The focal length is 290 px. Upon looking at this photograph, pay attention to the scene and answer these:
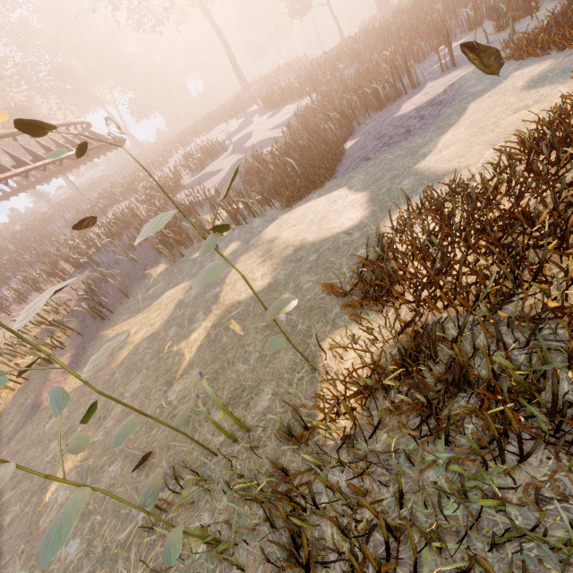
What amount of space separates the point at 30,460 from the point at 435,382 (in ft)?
27.7

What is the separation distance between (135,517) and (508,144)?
7448mm

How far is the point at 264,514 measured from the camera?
2.54 metres

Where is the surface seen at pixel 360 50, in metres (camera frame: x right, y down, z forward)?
(5.33, -17.02, 20.67)

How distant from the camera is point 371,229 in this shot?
5.11 metres

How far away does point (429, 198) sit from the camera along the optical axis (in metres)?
4.41

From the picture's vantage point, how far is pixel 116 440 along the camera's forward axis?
262 centimetres

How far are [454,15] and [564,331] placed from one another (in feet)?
74.4

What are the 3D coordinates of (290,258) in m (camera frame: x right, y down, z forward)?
(0.09, -0.61, 6.18)

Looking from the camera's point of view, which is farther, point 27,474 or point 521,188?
point 27,474

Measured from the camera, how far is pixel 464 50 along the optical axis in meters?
2.24

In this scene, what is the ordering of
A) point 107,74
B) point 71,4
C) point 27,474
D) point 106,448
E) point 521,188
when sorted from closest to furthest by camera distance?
point 521,188 → point 106,448 → point 27,474 → point 71,4 → point 107,74

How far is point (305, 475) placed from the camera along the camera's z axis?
2580 mm

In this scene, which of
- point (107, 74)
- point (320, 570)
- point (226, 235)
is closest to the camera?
point (320, 570)

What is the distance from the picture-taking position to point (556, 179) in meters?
3.37

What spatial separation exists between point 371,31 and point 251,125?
11859 mm

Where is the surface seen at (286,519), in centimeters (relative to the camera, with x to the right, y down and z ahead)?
(0, 160, 197)

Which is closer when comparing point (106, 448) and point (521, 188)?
point (521, 188)

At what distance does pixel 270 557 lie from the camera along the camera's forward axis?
2279 mm

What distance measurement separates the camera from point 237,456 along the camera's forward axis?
3.16 metres

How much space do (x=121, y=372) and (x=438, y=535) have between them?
7.17 m

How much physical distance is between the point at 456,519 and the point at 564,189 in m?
3.53

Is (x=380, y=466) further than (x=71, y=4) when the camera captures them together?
No
